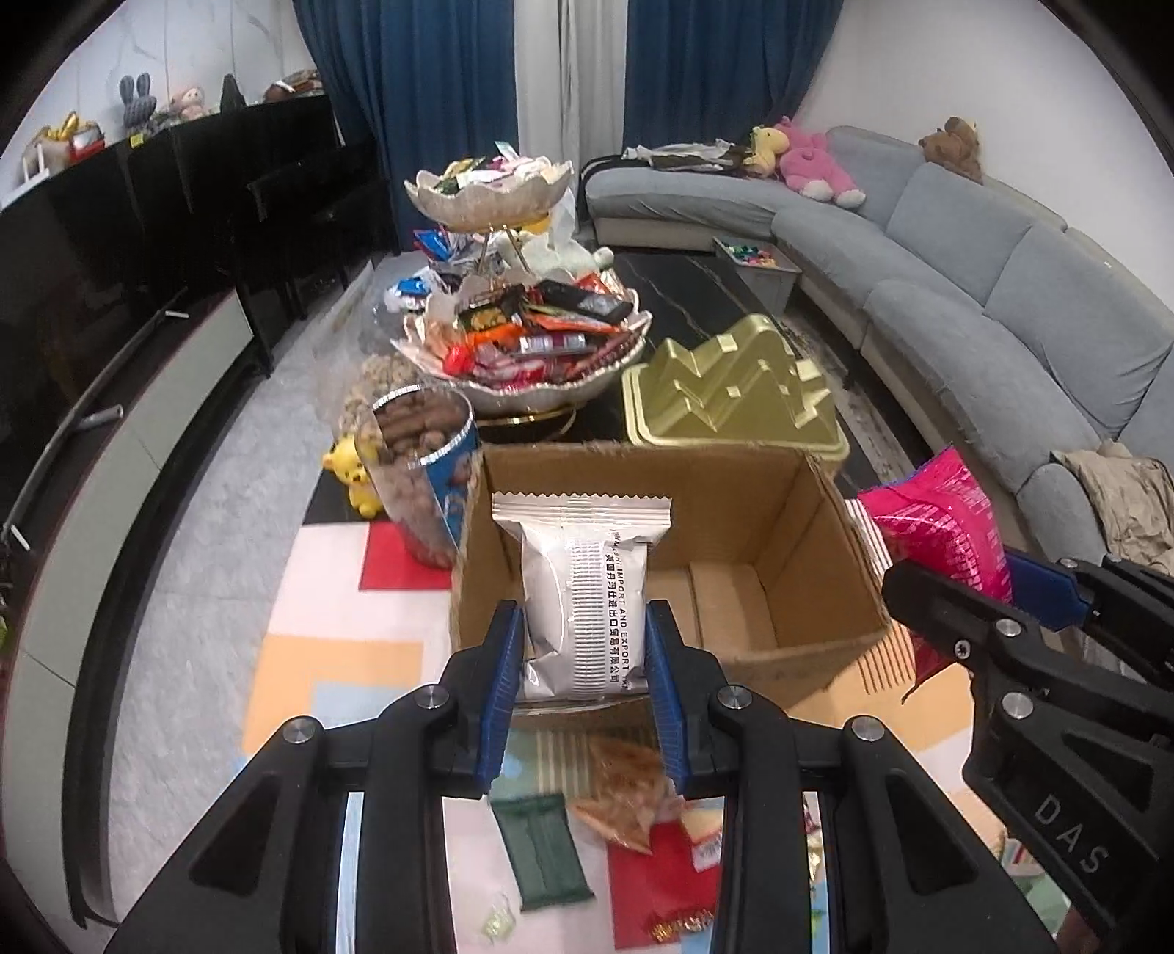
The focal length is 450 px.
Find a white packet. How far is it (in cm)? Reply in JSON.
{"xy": [585, 548], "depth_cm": 11.1}
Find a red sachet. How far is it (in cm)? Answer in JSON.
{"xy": [935, 518], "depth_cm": 9.2}
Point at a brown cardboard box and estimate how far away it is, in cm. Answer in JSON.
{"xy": [764, 574], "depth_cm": 37.3}
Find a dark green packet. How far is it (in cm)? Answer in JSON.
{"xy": [536, 833], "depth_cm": 25.3}
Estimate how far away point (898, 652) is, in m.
0.335
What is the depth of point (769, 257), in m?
1.474
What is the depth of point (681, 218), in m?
1.497
